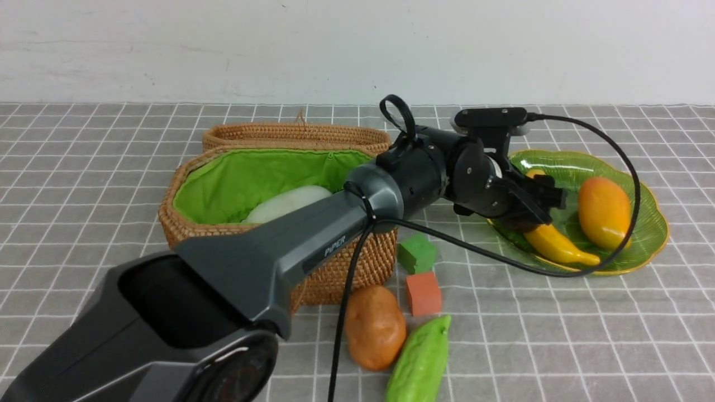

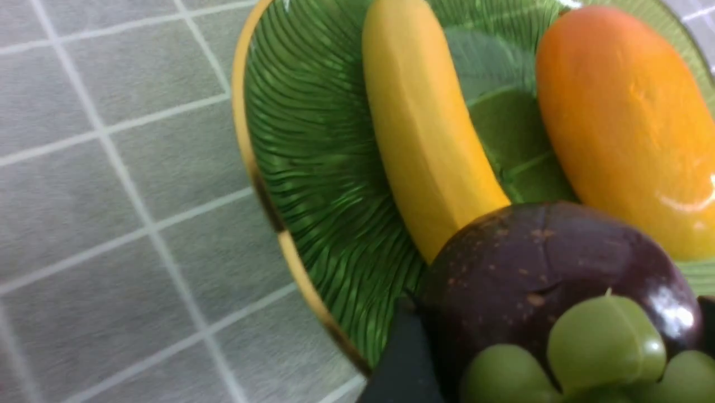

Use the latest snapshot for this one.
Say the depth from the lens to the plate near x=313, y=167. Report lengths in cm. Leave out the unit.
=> 19
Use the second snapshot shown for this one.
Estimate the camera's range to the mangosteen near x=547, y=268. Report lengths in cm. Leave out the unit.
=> 9
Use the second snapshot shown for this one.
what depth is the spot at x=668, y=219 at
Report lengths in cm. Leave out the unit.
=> 20
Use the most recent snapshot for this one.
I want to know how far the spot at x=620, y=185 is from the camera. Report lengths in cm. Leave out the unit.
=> 20
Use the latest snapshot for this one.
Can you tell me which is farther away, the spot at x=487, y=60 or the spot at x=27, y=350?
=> spot at x=487, y=60
